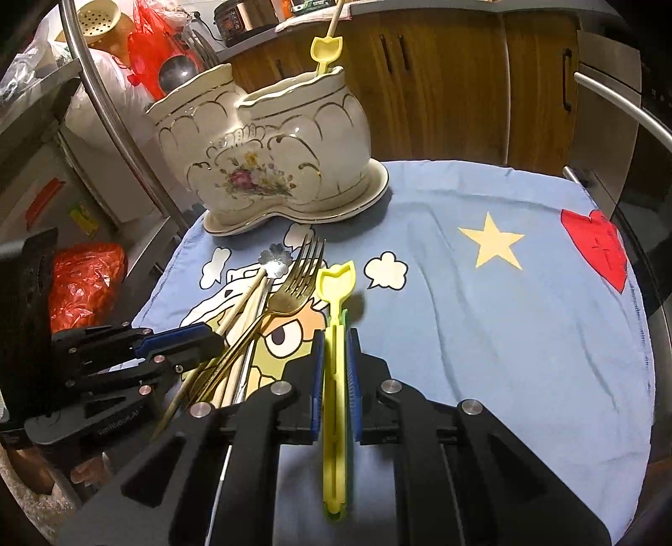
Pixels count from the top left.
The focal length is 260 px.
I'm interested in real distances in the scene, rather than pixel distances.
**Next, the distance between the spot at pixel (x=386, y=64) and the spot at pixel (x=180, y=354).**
99.0 centimeters

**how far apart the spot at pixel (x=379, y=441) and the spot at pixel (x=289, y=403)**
3.1 centimeters

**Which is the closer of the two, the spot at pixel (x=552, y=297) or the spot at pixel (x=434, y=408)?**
The spot at pixel (x=434, y=408)

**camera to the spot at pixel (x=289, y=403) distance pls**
7.4 centimeters

